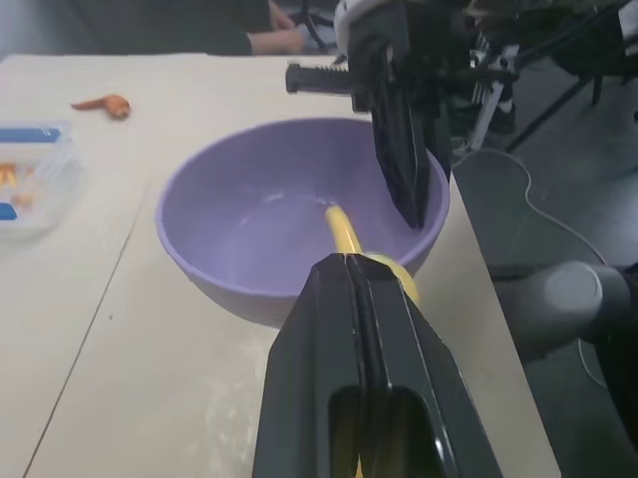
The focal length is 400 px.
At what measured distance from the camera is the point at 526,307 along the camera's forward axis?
49.4cm

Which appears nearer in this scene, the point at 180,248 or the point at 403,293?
the point at 403,293

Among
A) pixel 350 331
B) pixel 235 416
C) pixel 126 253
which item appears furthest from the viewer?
pixel 126 253

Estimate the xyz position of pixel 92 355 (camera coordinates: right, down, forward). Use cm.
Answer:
(-17.4, 8.8, 29.9)

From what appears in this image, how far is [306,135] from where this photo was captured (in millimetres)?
235

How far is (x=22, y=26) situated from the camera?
811 mm

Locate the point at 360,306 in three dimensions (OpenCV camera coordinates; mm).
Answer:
(7, 11, 69)

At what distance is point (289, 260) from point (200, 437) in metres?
0.14

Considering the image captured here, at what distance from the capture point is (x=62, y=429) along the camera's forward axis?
0.860 feet

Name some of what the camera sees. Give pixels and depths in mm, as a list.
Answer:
- nozzle [344, 227]: 142 mm

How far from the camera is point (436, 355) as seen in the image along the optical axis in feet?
0.21

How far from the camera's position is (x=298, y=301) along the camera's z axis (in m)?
0.07

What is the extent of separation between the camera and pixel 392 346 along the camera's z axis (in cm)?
6.2

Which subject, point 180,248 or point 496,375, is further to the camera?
point 496,375

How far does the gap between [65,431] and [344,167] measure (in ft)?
0.84

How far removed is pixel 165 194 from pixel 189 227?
0.070 ft

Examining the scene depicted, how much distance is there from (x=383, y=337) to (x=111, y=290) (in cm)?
33.8

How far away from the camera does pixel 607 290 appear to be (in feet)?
1.43
